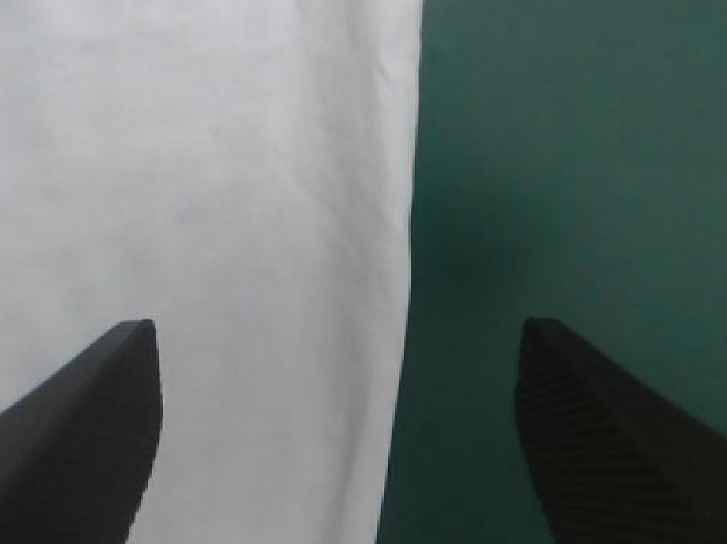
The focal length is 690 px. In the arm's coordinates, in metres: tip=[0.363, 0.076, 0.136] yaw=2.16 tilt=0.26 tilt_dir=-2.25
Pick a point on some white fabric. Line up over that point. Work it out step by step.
White fabric: pixel (148, 85)
Going straight down, the gripper lands at: (348, 281)
Offset right in the picture ≈ -0.050 m
Offset up in the picture ≈ 0.051 m
Picture right, in the arm's axes = (cos(yaw), sin(yaw)) = (cos(2.16), sin(2.16)) = (-0.556, 0.831)
Picture up, in the arm's axes = (-sin(yaw), cos(yaw)) = (-0.831, -0.556)
Move = offset right · picture right + offset up · picture up = -0.050 · (-0.556, 0.831) + 0.051 · (-0.831, -0.556) = (-0.015, -0.070) m
New position = tip + move = (0.363, 0.076) + (-0.015, -0.070) = (0.348, 0.006) m
Distance to move = √((-0.015)² + (-0.070)²) = 0.072 m
Lined up before moving (within 0.02 m)? 0.072 ≥ 0.02, so no
